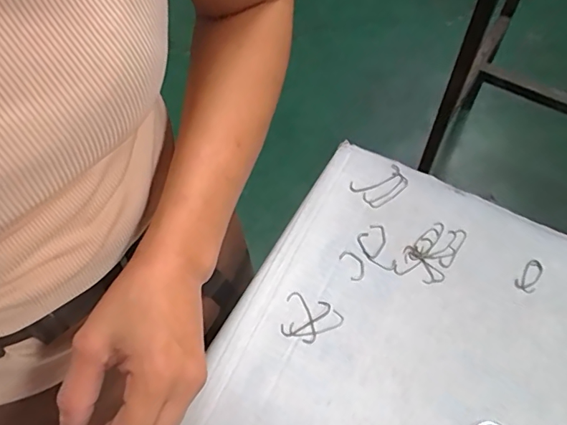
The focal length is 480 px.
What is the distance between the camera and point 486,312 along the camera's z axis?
424 millimetres

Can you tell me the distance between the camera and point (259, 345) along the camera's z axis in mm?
428

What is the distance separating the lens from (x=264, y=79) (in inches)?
12.91

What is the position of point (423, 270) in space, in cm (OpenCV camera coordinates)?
(13.3, 5.5, 44.8)

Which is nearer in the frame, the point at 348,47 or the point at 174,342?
the point at 174,342

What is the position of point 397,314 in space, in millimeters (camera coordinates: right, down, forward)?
(104, 94, 428)

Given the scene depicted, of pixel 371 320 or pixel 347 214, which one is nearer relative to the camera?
pixel 371 320

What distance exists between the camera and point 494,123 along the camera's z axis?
139.4 centimetres

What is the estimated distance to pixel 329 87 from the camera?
5.992 ft

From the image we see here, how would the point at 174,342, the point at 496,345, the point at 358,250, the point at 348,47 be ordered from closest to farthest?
the point at 174,342
the point at 496,345
the point at 358,250
the point at 348,47

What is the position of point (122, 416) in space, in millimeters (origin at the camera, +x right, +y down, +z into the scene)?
(-79, 101, 229)

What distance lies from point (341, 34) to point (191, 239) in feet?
5.662

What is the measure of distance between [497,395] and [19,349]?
36.2 centimetres

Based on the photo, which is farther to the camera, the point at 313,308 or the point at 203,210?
the point at 313,308

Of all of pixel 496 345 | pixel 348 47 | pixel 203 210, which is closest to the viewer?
pixel 203 210

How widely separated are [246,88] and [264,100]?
0.060 feet

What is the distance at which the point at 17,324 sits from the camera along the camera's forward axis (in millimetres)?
273

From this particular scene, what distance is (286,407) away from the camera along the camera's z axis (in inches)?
15.65

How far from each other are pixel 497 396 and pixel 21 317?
35.9 cm

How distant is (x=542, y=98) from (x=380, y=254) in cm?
83.1

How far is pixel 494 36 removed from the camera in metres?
1.253

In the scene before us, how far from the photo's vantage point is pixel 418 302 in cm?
43.3

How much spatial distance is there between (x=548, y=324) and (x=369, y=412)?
17.7 cm
